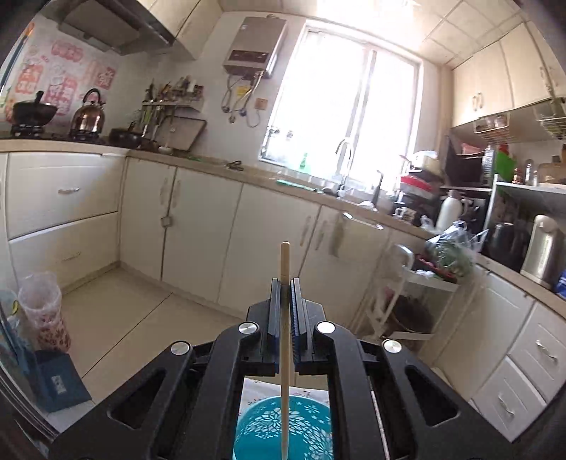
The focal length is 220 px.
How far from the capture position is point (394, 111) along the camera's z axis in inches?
54.86

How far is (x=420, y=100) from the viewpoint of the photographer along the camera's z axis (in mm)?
1286

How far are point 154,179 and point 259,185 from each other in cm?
58.8

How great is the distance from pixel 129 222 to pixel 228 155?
2.726 feet

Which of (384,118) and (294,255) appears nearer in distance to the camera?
(294,255)

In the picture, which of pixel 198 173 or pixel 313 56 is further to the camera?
pixel 313 56

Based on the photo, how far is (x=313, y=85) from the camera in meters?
1.395

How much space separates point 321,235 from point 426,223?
64.1 cm

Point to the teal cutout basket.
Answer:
(309, 433)

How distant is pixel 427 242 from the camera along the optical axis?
2.838 feet

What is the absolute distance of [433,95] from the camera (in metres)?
1.248

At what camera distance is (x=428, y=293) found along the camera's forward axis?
37.67 inches

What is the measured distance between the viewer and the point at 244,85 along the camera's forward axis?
1.341 meters

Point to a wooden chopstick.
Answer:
(284, 262)

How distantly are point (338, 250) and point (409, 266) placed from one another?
312mm

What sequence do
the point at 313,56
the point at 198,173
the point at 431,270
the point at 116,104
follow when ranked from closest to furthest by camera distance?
1. the point at 431,270
2. the point at 198,173
3. the point at 116,104
4. the point at 313,56

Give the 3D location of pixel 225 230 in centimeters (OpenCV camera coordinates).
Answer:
(-27.3, 0.0, 103.3)

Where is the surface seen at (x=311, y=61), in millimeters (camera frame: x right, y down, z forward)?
(235, -1353, 1353)

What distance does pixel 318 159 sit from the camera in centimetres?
149.7
